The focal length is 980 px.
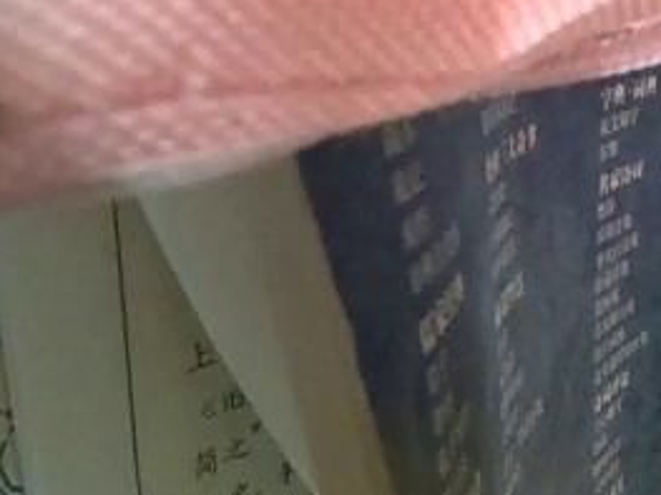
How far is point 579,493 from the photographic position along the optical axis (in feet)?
0.40

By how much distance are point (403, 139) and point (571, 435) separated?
2.28 inches

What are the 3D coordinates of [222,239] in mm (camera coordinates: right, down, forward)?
(-8, -1, 73)

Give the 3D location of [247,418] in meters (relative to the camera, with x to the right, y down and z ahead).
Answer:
(-0.008, 0.018, 0.103)

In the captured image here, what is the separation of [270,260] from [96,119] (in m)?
0.02

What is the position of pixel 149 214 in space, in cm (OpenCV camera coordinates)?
(-1.4, -0.3, 8.0)

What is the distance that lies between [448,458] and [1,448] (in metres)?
0.04

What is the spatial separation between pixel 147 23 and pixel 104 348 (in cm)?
4.2

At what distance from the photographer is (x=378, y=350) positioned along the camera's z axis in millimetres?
69

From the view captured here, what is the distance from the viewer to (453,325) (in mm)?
83

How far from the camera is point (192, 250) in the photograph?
0.08 m

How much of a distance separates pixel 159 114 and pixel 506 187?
0.04 meters

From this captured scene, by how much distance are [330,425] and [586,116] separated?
54mm

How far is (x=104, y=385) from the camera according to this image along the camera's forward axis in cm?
9.0

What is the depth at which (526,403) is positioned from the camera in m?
0.10

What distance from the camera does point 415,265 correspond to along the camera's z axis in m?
0.08

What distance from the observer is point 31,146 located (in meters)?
0.06

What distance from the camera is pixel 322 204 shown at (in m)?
0.07
